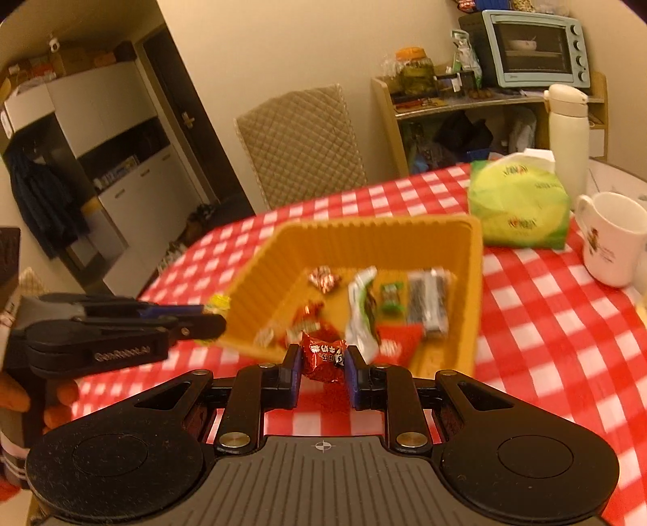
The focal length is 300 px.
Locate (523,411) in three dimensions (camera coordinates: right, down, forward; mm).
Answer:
(51, 33, 59)

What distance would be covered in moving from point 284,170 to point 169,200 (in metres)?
1.961

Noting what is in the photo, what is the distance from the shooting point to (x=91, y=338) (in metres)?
0.115

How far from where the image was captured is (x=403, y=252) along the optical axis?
1.165ft

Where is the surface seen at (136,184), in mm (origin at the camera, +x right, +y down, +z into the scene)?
(-1593, -809, 2119)

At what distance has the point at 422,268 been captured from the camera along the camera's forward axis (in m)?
0.352

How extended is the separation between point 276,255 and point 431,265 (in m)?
0.201

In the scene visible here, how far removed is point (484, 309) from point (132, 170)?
9.009 ft

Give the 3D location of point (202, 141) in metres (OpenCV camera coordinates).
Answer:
(-1.289, -1.472, 2.790)

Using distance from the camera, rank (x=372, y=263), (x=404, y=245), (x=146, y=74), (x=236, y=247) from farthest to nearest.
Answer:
(x=146, y=74) → (x=236, y=247) → (x=372, y=263) → (x=404, y=245)

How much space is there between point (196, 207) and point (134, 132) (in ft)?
3.526

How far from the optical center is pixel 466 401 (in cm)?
6.9

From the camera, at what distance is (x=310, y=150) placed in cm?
107.5

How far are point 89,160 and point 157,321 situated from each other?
2.538 metres

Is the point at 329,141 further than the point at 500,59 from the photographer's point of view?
Yes

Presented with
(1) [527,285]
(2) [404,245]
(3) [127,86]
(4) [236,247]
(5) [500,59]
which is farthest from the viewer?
(3) [127,86]

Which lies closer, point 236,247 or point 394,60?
point 236,247

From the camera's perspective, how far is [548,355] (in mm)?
215

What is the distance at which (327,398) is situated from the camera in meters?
0.269

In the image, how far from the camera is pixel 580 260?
10.63 inches

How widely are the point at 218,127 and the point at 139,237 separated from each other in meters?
1.430

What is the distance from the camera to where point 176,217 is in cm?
263.4
